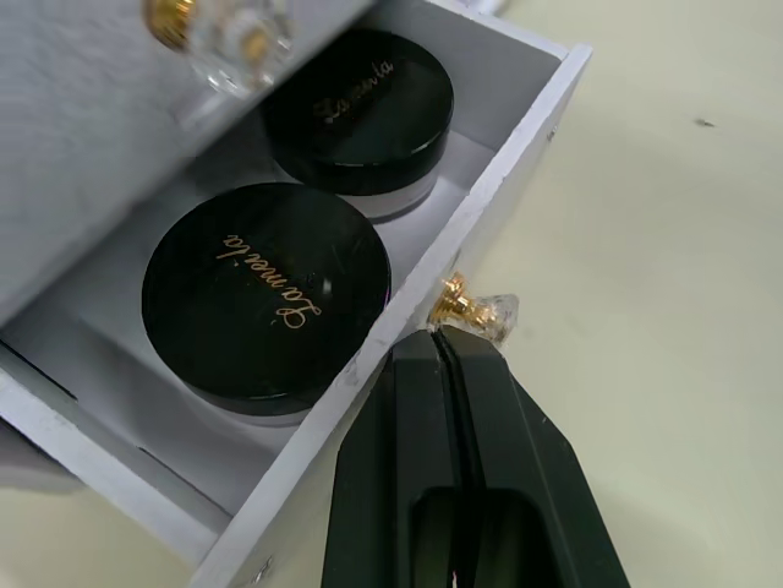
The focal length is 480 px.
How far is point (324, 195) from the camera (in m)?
0.117
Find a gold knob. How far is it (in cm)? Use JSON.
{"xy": [487, 317], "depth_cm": 13.0}
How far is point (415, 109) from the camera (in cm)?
12.8
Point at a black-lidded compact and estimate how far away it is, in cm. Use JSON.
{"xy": [264, 293], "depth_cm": 10.1}
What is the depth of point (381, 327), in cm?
8.8
